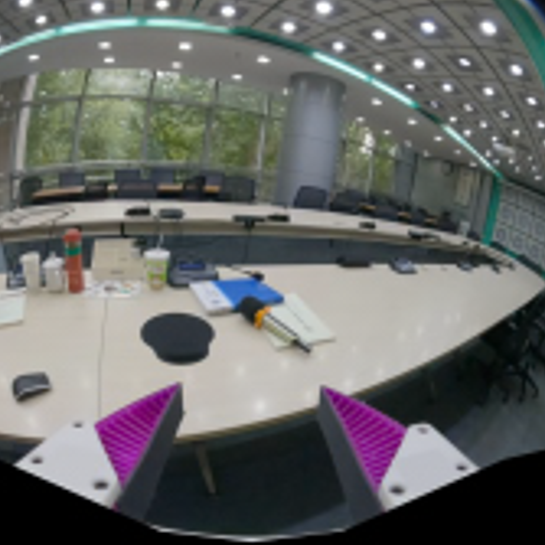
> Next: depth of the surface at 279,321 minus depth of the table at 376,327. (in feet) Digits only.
-0.5
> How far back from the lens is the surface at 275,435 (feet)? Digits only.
4.5
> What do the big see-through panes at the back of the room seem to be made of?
Glass
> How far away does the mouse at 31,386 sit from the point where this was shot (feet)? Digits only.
1.3
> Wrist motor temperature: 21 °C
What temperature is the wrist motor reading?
21 °C
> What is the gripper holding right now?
Nothing, it's empty
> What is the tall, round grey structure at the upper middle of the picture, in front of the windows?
A column
